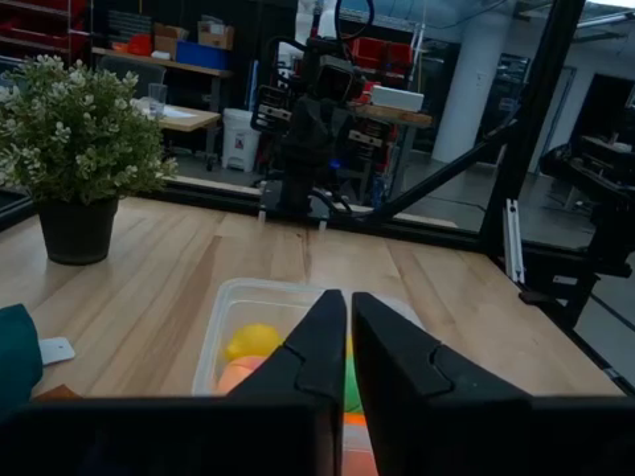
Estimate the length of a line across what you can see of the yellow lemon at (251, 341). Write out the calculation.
Real span ≈ 4.3 cm
Opposite edges: (228, 344), (279, 338)
Span in the image = √((279 - 228)² + (344 - 338)²) = 51 px
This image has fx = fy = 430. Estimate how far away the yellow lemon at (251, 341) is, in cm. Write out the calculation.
Distance from the camera = focal length × real span / span in the image = 430 × 4.3 / 51 = 36.3 cm
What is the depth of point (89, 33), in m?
4.130
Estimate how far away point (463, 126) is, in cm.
493.0
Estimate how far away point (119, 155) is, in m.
0.424
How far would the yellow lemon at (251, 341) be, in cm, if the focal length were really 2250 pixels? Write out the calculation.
Distance from the camera = focal length × real span / span in the image = 2250 × 4.3 / 51 = 189.7 cm
